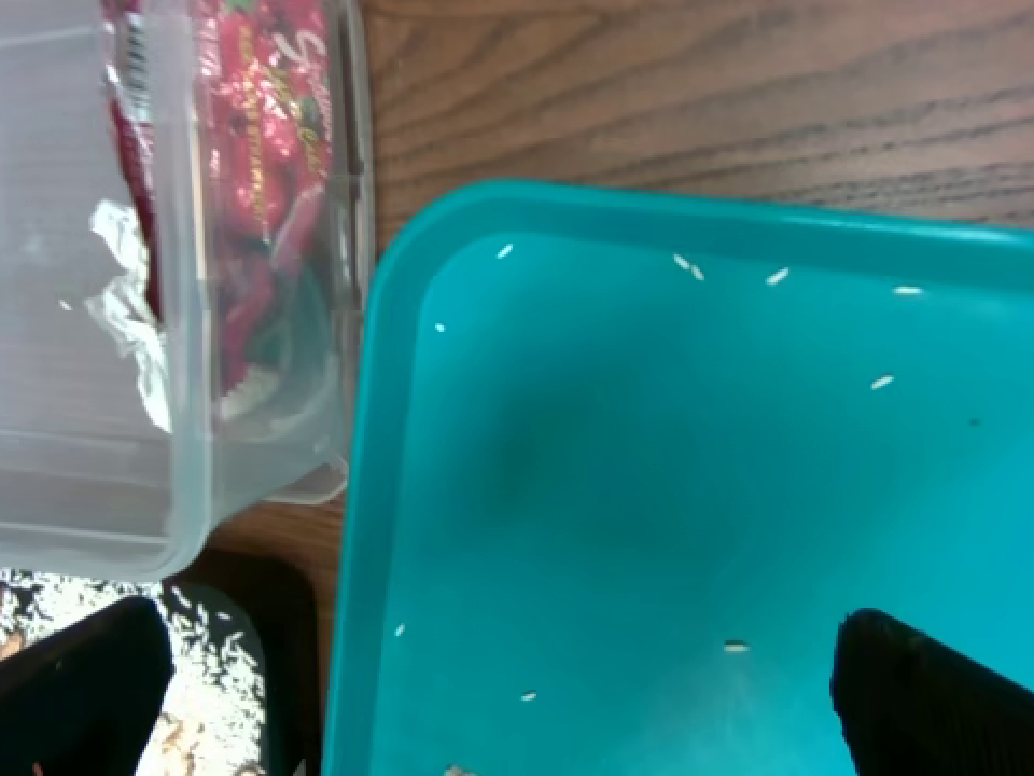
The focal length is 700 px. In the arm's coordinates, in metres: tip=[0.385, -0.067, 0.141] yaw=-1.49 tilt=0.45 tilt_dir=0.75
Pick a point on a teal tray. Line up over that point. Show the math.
Teal tray: pixel (744, 419)
Where the gripper would land: (627, 450)
Gap right in the picture ≈ 0.036 m
Gap up in the picture ≈ 0.012 m
Picture right, in the arm's axes = (cos(yaw), sin(yaw)) = (cos(-1.49), sin(-1.49)) = (0.081, -0.997)
Picture up, in the arm's axes = (-sin(yaw), cos(yaw)) = (0.997, 0.081)
Move = gap right × picture right + gap up × picture up = 0.036 × (0.081, -0.997) + 0.012 × (0.997, 0.081) = (0.015, -0.035) m
New position = tip + move = (0.385, -0.067) + (0.015, -0.035) = (0.400, -0.102) m
Length of the move = √(0.015² + (-0.035)²) = 0.038 m
Lined up already (within 0.02 m)? 0.038 ≥ 0.02, so no
